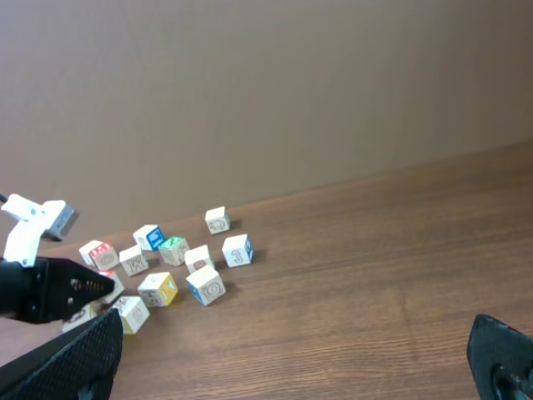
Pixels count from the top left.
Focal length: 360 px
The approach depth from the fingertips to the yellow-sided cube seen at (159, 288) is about 26 cm.
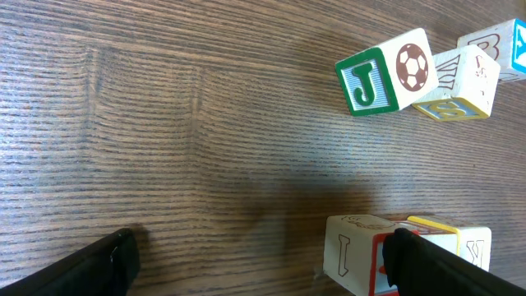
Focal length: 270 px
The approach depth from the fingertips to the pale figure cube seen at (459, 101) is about 7 cm.
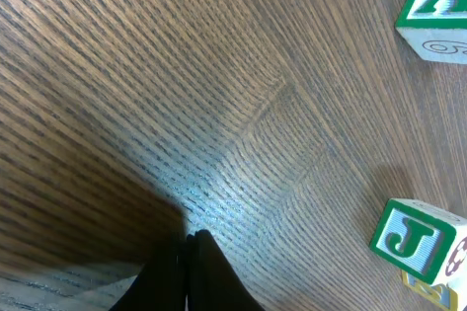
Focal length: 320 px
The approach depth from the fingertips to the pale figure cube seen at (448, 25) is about 4 cm.
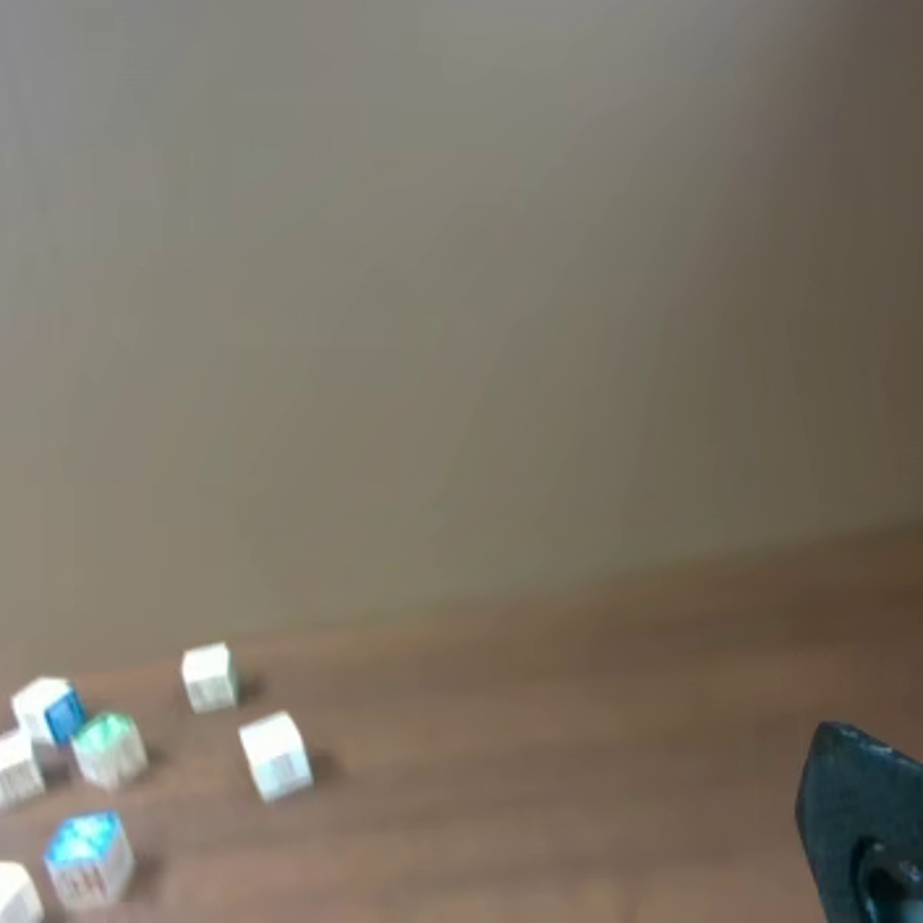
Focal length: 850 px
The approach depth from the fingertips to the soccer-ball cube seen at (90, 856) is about 22 cm.
